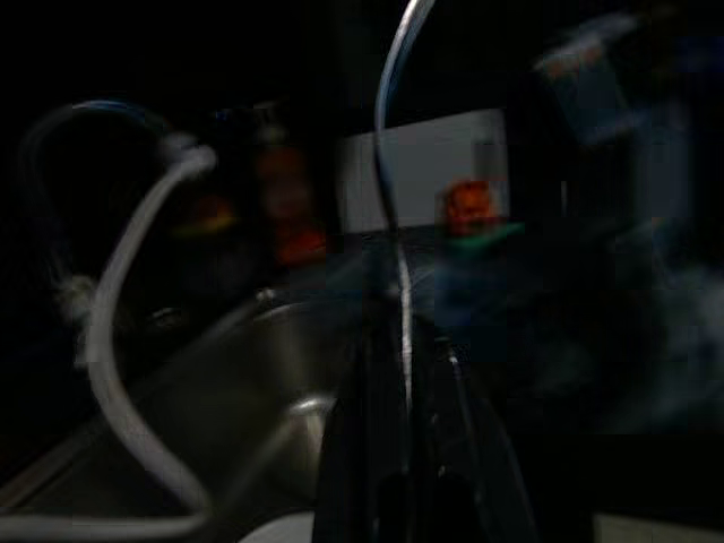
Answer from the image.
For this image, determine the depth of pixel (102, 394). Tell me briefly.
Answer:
Roughly 0.359 m.
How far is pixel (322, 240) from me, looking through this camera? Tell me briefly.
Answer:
About 0.782 m.
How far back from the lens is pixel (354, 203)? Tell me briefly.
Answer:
Roughly 0.866 m.
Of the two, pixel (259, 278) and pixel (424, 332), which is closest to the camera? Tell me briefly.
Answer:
Pixel (424, 332) sits closer.
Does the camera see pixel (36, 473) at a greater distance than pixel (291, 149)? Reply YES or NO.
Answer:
NO
